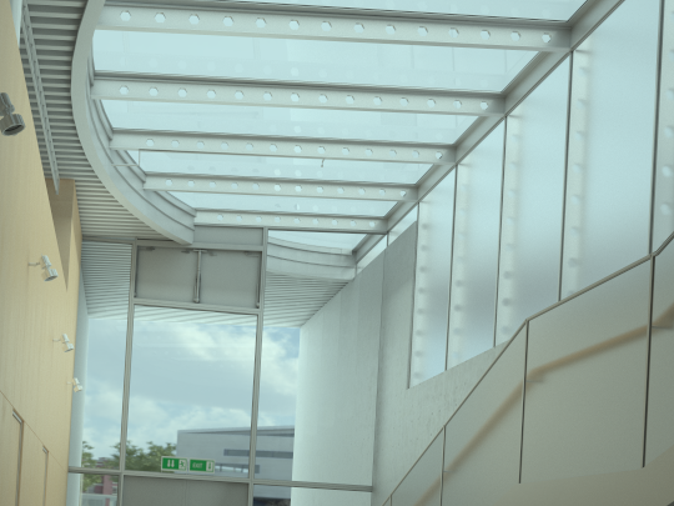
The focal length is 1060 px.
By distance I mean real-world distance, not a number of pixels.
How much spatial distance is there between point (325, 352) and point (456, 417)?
9049 millimetres

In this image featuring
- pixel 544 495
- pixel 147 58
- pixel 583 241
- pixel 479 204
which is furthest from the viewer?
pixel 479 204

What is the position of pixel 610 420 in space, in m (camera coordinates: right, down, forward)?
(1.37, 0.83, 5.34)

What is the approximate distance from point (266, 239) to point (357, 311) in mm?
1804

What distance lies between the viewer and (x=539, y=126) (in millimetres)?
11465

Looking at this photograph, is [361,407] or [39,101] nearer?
[39,101]

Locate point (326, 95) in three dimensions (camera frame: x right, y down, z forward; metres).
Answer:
(-0.13, -1.61, 12.17)

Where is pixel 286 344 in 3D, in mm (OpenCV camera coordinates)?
(-780, 1398, 16642)

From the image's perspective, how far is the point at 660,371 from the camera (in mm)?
4941

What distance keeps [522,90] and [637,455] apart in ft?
24.7

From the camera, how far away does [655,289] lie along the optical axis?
16.8 feet

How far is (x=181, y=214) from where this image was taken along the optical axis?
16.4 metres

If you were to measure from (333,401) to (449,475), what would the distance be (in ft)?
29.3

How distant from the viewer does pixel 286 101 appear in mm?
12053

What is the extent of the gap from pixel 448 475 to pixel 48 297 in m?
4.36

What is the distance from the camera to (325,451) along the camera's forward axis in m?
16.3

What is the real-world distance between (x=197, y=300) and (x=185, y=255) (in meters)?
0.73

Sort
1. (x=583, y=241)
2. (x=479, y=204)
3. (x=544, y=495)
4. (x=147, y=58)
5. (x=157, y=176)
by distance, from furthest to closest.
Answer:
(x=157, y=176) > (x=479, y=204) > (x=147, y=58) > (x=583, y=241) > (x=544, y=495)

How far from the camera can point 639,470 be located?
194 inches

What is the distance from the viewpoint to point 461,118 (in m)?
13.2

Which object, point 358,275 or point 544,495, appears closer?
point 544,495

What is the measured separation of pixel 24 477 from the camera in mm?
8217

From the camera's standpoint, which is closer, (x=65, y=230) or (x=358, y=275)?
(x=65, y=230)
